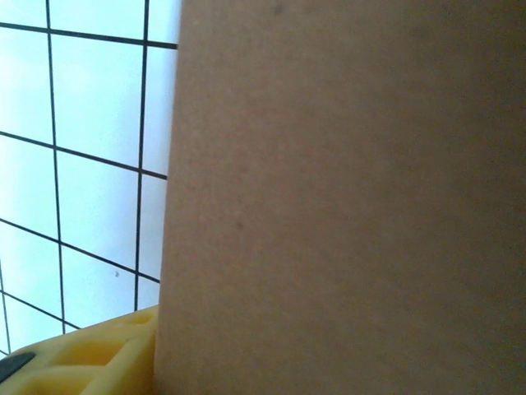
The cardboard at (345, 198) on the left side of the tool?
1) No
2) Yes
1

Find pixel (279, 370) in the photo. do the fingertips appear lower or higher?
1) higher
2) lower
1

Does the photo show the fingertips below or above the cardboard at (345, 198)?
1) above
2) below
2

